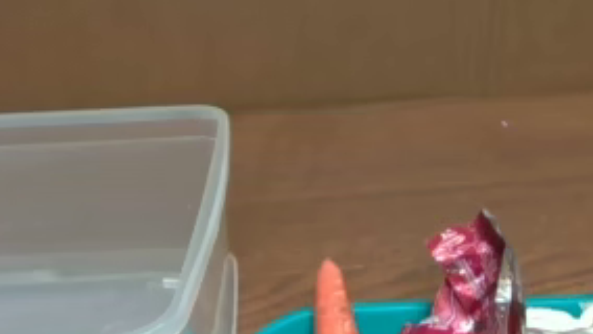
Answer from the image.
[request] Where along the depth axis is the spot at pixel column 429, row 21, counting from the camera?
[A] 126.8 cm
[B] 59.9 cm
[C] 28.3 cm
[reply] B
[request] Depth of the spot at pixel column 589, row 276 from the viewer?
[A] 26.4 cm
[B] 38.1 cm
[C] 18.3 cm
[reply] B
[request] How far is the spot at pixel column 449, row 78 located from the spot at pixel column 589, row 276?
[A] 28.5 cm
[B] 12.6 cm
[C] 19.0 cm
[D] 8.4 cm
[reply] A
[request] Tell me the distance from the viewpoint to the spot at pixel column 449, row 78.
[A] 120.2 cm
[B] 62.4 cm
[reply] B
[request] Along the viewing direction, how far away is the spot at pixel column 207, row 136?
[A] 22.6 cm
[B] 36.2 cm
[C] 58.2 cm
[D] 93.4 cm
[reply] B
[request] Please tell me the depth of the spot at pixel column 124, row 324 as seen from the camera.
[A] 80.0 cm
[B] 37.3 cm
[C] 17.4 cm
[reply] B
